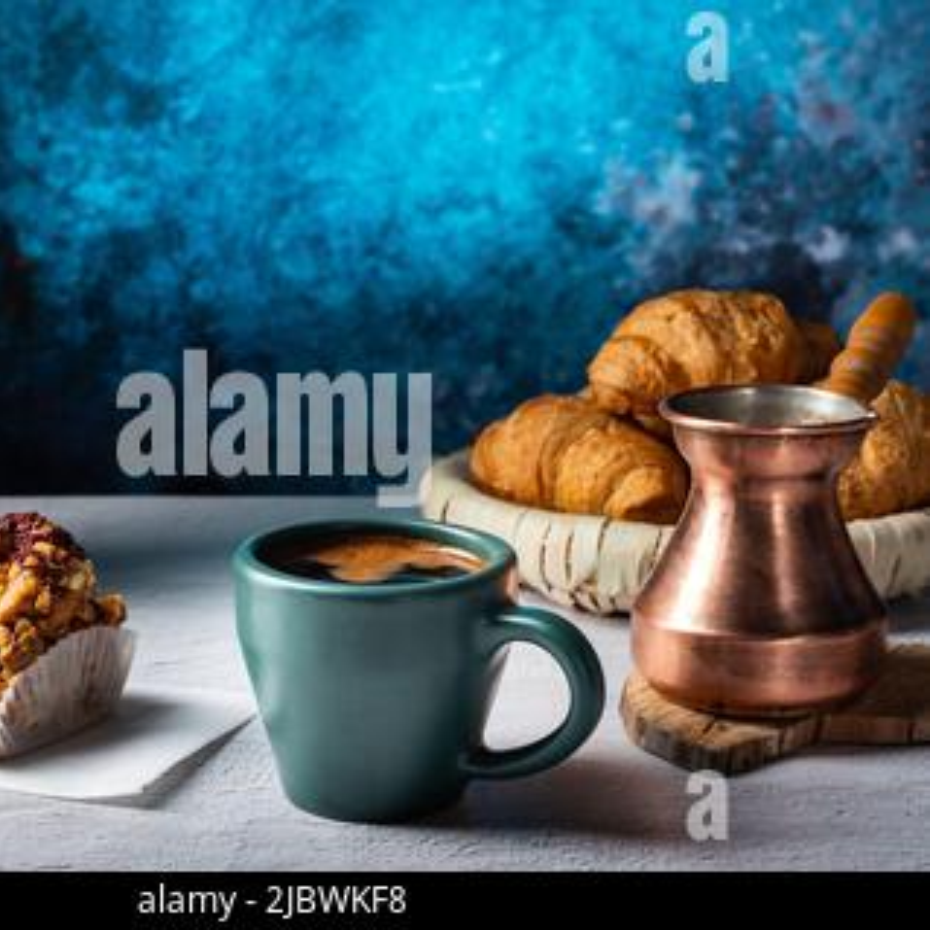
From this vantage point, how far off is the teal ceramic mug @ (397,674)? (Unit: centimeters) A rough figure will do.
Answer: 90
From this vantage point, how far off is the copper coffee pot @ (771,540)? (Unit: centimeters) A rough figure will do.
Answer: 96
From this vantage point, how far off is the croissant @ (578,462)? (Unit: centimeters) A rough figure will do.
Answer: 113
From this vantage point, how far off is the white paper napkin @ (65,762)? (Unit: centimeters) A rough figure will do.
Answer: 96
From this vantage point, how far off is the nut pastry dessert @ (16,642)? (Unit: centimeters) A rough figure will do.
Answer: 96
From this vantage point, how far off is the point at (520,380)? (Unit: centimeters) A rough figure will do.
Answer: 138
